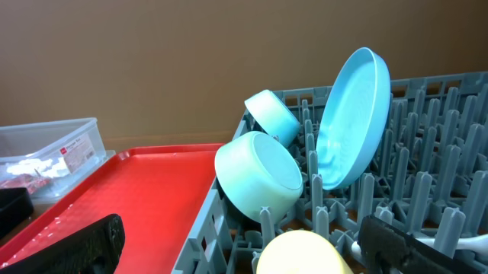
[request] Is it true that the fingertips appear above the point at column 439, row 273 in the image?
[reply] Yes
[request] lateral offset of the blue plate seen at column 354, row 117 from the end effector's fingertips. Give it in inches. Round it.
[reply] 6 in right
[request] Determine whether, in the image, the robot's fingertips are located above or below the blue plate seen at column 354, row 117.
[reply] Below
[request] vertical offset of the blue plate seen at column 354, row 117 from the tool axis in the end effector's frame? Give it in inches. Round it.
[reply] 2 in down
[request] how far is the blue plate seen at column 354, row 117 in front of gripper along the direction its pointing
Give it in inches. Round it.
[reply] Approximately 10 in
